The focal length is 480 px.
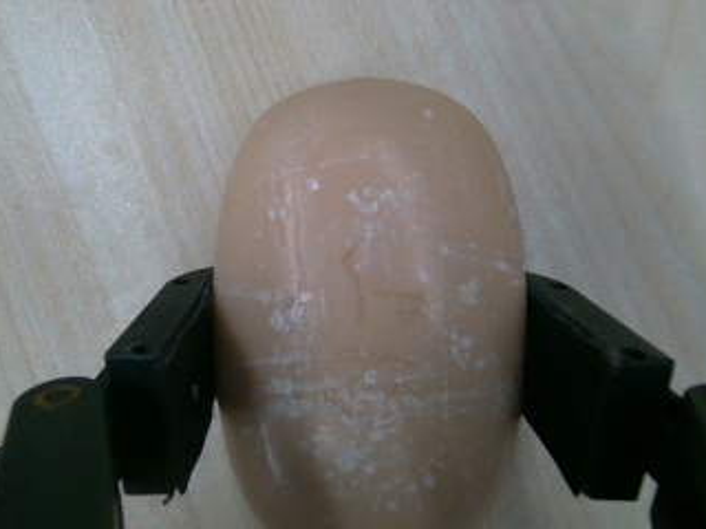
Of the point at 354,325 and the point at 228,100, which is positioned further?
the point at 228,100

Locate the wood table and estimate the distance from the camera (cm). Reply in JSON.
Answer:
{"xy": [14, 133], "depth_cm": 10.0}

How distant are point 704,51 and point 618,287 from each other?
0.178ft

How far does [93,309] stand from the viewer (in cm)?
10.3

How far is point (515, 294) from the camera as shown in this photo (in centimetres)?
7.7

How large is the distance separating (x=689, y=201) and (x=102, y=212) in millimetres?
130

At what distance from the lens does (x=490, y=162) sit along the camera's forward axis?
78 mm

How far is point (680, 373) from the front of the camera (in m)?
0.112

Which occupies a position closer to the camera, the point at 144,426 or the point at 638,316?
the point at 144,426

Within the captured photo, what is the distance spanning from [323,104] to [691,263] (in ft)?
0.296

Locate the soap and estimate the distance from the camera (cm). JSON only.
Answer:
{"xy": [367, 320], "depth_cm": 6.8}

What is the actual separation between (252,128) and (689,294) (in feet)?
0.330

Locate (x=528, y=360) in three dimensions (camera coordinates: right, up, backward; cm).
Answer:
(2.9, -1.6, -8.3)

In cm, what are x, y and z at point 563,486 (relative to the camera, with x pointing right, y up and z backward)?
(4.7, -5.0, -11.2)

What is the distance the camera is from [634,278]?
0.111m

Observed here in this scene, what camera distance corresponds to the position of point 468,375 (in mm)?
71

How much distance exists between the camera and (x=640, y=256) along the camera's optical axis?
4.35 inches

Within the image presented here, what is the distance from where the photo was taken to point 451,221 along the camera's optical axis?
0.071m

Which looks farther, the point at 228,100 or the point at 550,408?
the point at 228,100
